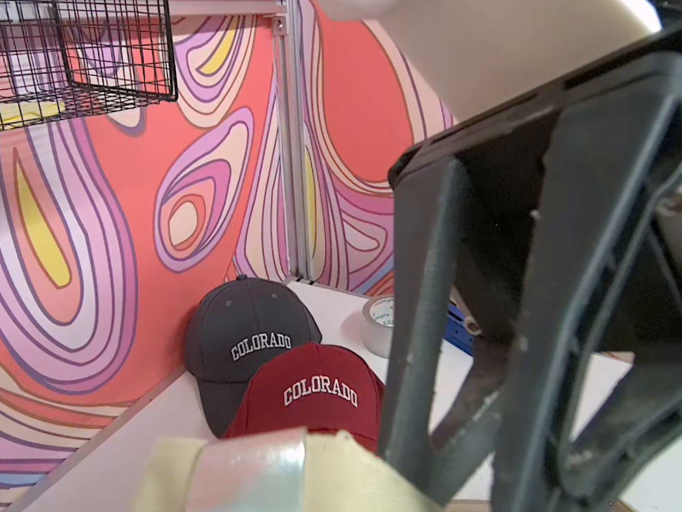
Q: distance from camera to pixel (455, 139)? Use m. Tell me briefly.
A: Seen from the camera, pixel (455, 139) lies at a depth of 0.139 m.
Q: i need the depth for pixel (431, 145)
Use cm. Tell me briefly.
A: Along the camera's viewing axis, pixel (431, 145) is 15.0 cm out.
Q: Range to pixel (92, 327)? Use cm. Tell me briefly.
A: Pixel (92, 327) lies at roughly 56.1 cm from the camera.
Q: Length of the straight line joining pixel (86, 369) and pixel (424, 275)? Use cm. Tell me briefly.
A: The real-world distance between pixel (86, 369) and pixel (424, 275) is approximately 57.3 cm.
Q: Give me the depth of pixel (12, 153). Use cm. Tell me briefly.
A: Seen from the camera, pixel (12, 153) lies at a depth of 45.5 cm.
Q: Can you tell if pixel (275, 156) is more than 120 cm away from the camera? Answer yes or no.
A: no
